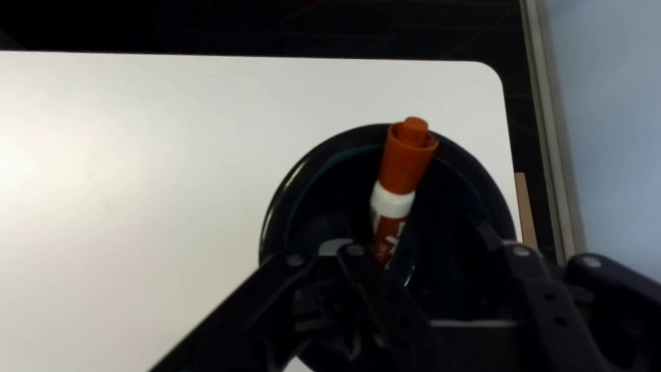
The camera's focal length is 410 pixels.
pixel of the mug	[275, 217]
distance between the point at [399, 89] and the point at [374, 18]	928 mm
marker position in the image	[394, 198]
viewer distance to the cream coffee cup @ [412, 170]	Cream coffee cup not visible
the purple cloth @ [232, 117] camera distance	Not in the image
